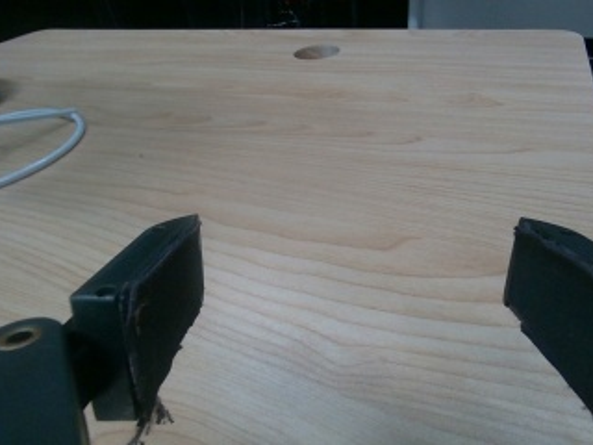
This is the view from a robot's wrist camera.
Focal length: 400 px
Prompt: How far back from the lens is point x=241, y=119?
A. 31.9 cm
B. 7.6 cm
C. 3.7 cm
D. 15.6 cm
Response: A

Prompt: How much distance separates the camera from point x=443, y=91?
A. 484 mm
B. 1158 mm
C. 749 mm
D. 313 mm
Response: D

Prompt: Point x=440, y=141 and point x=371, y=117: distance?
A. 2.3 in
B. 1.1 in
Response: A

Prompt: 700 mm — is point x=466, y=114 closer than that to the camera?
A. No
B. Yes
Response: B

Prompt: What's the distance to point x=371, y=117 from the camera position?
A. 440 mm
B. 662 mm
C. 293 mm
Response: C

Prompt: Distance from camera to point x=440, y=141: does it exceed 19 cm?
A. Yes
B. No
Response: A

